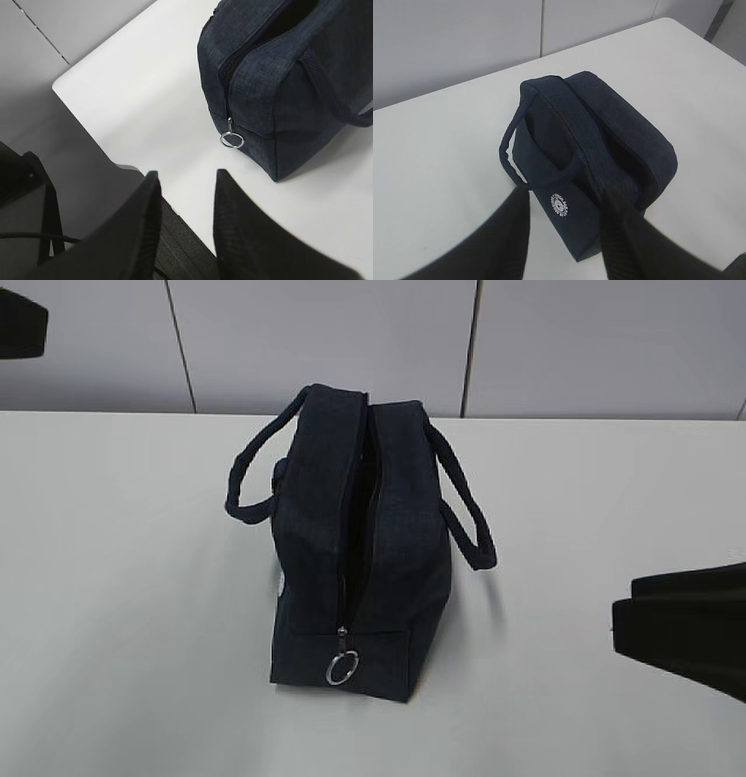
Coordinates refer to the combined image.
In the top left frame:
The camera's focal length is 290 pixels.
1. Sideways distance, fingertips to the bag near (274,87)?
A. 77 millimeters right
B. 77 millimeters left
A
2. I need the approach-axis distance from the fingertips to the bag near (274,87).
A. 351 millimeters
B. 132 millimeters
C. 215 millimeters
B
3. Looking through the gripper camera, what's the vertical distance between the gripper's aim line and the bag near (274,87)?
5 millimeters up
